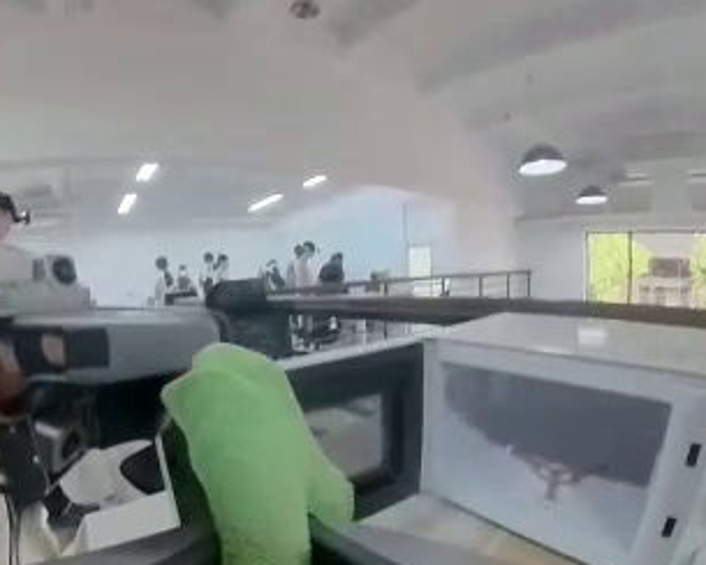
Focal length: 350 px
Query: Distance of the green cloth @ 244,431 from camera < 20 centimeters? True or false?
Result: True
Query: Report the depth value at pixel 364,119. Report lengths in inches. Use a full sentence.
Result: Pixel 364,119 lies at roughly 151.8 inches from the camera.
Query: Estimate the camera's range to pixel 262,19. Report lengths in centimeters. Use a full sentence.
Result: In this image, the depth of pixel 262,19 is roughly 295.0 centimeters.
